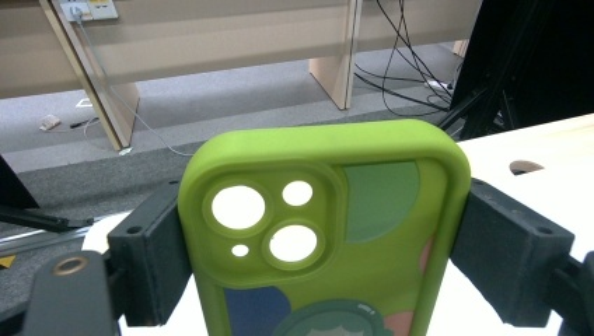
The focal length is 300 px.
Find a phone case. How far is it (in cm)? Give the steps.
Pixel: (320, 206)
Edges: (182, 228), (457, 228)
Size in the image = 457 - 182 = 275 px
Physical size ~ 6.8 cm
Distance = focal length * physical size / size in the image = 300 * 6.8 / 275 = 7.4 cm
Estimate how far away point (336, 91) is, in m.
1.738
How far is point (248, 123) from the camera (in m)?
1.674
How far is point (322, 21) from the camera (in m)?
1.412
